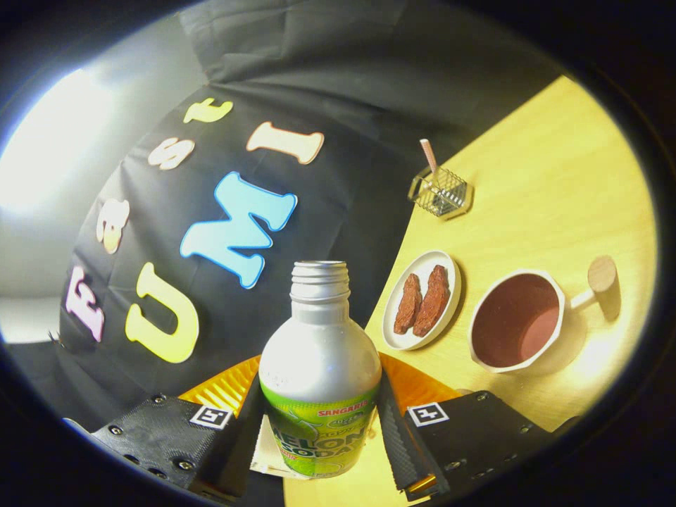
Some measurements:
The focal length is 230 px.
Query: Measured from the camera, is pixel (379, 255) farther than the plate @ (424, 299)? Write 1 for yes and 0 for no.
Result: 1
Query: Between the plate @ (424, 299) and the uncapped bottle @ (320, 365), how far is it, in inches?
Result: roughly 10.6in
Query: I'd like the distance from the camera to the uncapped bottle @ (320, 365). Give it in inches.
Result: roughly 3.4in
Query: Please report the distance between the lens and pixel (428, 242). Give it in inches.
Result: roughly 17.9in
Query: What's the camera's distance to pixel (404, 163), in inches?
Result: roughly 29.4in
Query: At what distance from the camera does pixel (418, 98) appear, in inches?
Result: roughly 21.9in
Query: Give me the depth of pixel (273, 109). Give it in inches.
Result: roughly 29.5in
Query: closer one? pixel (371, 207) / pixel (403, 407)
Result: pixel (403, 407)
